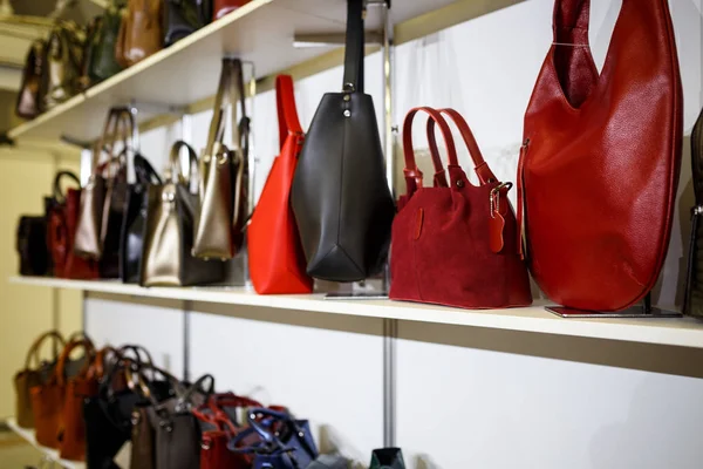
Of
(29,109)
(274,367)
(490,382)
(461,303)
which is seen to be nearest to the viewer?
(461,303)

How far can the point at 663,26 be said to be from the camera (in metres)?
0.78

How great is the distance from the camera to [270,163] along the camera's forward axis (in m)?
1.92

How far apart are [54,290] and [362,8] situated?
4.17m

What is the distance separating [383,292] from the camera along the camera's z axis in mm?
1337

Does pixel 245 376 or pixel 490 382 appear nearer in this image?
pixel 490 382

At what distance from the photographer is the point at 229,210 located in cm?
154

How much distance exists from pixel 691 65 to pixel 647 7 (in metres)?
0.26

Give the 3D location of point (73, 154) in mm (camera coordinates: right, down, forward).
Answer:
(-2139, -617, 4871)

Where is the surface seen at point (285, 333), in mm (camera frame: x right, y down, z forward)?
(-189, 283, 1813)

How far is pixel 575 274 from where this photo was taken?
2.88 ft

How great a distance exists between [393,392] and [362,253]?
0.45 meters

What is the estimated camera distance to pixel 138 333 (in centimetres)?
257

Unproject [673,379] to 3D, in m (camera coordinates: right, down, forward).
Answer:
(0.51, 0.23, 1.00)

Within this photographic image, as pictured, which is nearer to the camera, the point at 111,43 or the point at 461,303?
the point at 461,303

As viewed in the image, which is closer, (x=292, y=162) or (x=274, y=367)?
(x=292, y=162)

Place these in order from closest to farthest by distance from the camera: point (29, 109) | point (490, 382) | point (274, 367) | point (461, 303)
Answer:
1. point (461, 303)
2. point (490, 382)
3. point (274, 367)
4. point (29, 109)

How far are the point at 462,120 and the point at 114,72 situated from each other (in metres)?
1.45

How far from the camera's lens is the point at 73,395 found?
6.79ft

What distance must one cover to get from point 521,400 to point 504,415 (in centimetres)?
5

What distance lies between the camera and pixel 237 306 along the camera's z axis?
2.00 meters

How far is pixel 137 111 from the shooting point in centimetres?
220

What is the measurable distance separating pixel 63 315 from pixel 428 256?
438cm
